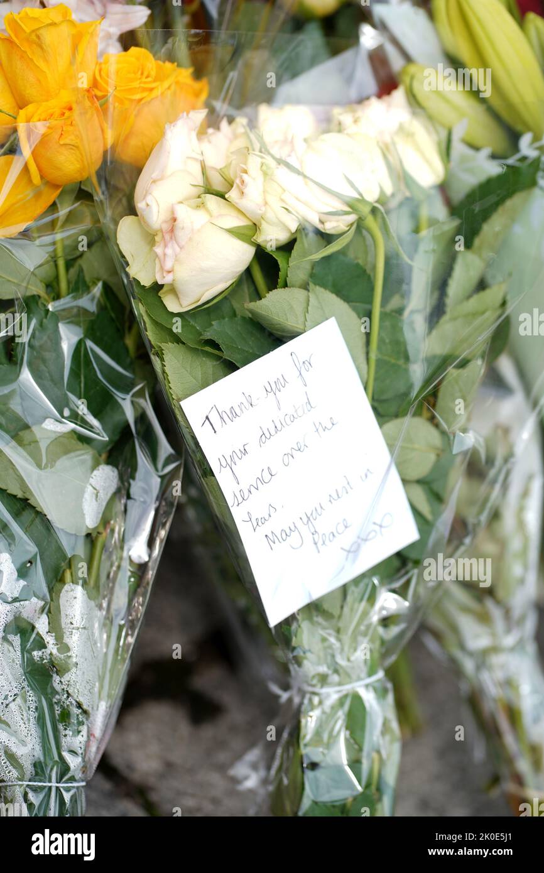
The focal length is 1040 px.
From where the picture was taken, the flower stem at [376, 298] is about 51cm away.
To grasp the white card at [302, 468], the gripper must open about 8cm.
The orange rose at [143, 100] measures 5cm across.
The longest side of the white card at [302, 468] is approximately 12cm.
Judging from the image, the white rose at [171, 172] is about 6cm long.
